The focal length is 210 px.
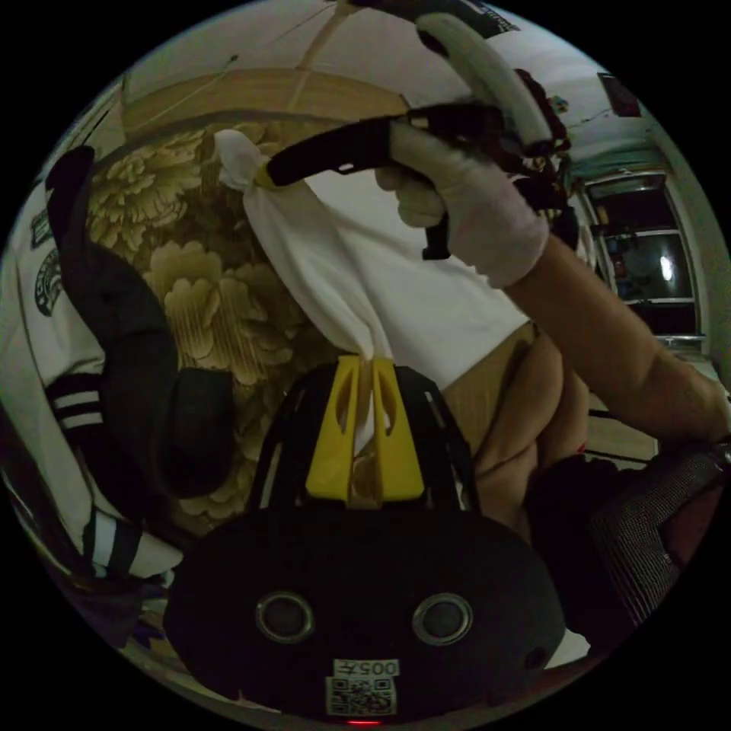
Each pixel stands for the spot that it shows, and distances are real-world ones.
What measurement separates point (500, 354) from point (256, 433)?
0.554m

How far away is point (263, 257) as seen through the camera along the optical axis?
22.0cm

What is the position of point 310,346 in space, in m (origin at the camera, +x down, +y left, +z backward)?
(-0.031, 0.070, -0.254)

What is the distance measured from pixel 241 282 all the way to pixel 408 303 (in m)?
0.229

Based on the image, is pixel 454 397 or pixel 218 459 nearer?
pixel 218 459

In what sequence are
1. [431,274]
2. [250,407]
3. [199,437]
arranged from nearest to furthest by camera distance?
[199,437] < [250,407] < [431,274]

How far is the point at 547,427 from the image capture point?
428mm

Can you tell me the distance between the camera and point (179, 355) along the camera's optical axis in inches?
6.96

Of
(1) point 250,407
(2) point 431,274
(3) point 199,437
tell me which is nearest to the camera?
(3) point 199,437

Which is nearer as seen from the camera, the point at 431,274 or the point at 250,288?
the point at 250,288

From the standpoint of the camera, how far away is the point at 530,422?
429 mm

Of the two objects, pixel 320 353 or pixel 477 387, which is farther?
pixel 477 387

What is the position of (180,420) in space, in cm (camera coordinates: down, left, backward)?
(4.5, 17.3, -15.0)

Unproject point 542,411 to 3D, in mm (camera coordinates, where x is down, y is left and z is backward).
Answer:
(100, -438, -425)

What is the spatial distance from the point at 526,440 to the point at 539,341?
11.49 inches

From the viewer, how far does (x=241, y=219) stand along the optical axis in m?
0.199

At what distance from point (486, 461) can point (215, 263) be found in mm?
609

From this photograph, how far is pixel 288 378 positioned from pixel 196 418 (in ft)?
0.367

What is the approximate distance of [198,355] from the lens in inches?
7.44

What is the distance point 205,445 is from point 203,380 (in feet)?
0.209

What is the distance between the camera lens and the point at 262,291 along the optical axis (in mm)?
223

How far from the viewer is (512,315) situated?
1.469 feet

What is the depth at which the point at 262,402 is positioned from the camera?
22.7 cm
